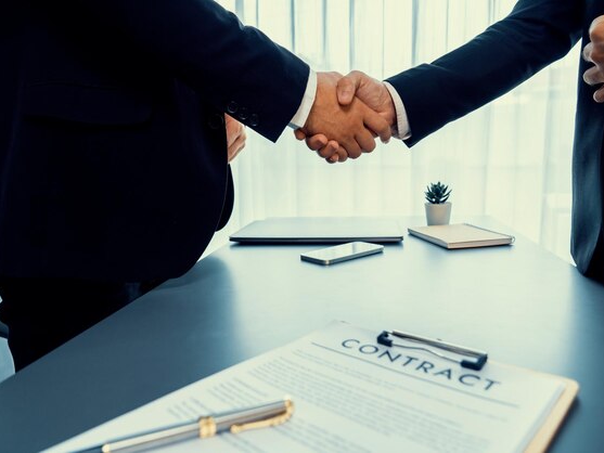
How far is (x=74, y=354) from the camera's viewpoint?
0.44 meters

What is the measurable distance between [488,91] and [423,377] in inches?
39.4

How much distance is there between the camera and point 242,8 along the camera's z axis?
2.08 m

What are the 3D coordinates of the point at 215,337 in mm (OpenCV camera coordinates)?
(-83, 106, 480)

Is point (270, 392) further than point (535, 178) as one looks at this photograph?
No

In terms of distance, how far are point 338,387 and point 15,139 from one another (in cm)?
63

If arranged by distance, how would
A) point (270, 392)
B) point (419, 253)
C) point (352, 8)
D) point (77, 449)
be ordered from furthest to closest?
point (352, 8) → point (419, 253) → point (270, 392) → point (77, 449)

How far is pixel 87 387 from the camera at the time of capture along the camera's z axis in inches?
15.0

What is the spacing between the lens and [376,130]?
3.73 feet

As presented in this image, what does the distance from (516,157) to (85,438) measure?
2.03m

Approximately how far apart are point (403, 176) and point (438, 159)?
0.50 feet

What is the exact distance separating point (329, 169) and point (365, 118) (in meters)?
1.00

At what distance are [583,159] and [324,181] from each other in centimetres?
135

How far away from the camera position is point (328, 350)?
413 millimetres

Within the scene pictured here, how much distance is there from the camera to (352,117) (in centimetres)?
111

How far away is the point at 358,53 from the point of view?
203 centimetres

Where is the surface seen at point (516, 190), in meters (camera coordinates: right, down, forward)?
(0.87, -0.15, 2.05)

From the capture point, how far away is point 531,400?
0.32 metres

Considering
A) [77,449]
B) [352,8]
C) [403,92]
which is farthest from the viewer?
[352,8]

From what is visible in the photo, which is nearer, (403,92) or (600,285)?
(600,285)

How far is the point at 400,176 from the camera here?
2.10 metres

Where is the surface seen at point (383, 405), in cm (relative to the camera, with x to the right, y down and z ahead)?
(5, 11, 32)

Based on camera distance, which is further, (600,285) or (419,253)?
(419,253)
